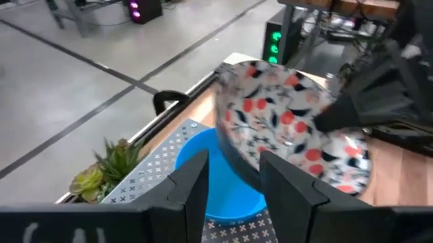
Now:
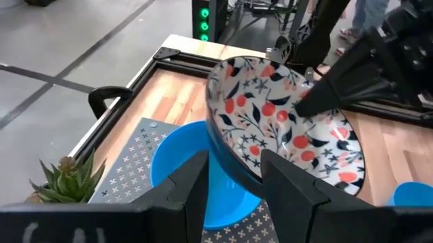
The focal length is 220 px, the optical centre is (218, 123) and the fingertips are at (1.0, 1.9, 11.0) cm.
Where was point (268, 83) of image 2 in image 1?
[290, 92]
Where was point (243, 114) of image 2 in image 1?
[261, 117]
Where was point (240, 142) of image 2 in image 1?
[250, 139]
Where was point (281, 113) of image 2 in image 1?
[299, 123]
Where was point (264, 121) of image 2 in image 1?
[281, 128]
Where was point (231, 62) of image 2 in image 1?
[253, 64]
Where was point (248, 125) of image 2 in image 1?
[263, 128]
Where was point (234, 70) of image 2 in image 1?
[256, 72]
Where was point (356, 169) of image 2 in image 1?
[357, 184]
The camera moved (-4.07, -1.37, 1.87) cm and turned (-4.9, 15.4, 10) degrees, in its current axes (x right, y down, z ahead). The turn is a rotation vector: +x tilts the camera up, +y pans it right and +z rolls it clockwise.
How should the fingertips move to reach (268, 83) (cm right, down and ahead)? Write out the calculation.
Match in image 1: (290, 92)
Lens distortion: small
Without the rotation = (290, 92) rotated by (4.9, -15.4, -10) degrees = (222, 68)
Shift in x = 222 - 268 = -46 px
Pixels from centre = 222 - 218 = 4 px
Depth = (focal length × move right - pixels from centre × move ahead) / shift = (220 × (-4.07) - 4 × 1.87) / (-46) = (-895.4 - 7.48) / (-46) = -902.88 / (-46) = 19.6 cm
Right of the camera = (x - centre x) × depth / focal length = (268 - 218) × 19.6 / 220 = 4.5 cm
Down from the camera = (y - centre y) × depth / focal length = (83 - 123) × 19.6 / 220 = -3.6 cm
Offset = (right, down, depth) - fingertips = (4.5, -3.6, 19.6) - (1.0, 1.9, 11.0) = (3.5, -5.5, 8.6) cm
If I closed now, would that point be between the fingertips? no
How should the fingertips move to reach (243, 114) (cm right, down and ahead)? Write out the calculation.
Match in image 1: (261, 117)
Lens distortion: small
Without the rotation = (261, 117) rotated by (4.9, -15.4, -10) degrees = (198, 96)
Shift in x = 198 - 243 = -45 px
Pixels from centre = 198 - 218 = -20 px
Depth = (focal length × move right - pixels from centre × move ahead) / shift = (220 × (-4.07) - (-20) × 1.87) / (-45) = (-895.4 - (-37.4)) / (-45) = -858 / (-45) = 19.1 cm
Right of the camera = (x - centre x) × depth / focal length = (243 - 218) × 19.1 / 220 = 2.2 cm
Down from the camera = (y - centre y) × depth / focal length = (114 - 123) × 19.1 / 220 = -0.8 cm
Offset = (right, down, depth) - fingertips = (2.2, -0.8, 19.1) - (1.0, 1.9, 11.0) = (1.2, -2.7, 8.1) cm
If I closed now, would that point be between the fingertips? no
